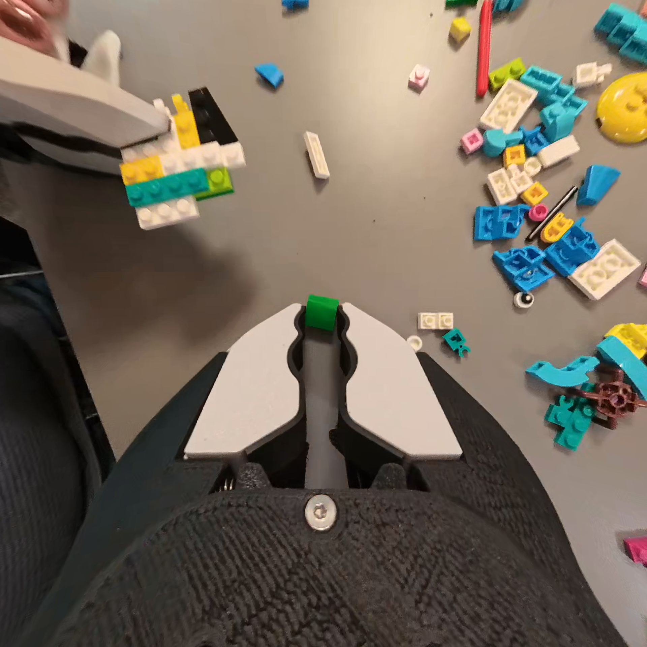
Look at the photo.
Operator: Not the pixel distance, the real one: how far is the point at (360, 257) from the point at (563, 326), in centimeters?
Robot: Just about 10.6 centimeters.
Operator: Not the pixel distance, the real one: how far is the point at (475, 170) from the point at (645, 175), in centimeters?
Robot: Just about 7.7 centimeters.
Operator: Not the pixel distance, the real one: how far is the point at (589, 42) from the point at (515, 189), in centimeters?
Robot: Just about 8.5 centimeters.
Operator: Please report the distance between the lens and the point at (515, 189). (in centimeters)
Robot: Approximately 13.4 centimeters.
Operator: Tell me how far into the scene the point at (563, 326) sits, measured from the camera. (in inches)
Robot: The depth is 5.2 inches.
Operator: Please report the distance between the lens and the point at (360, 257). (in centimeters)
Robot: Depth: 14.9 centimeters.
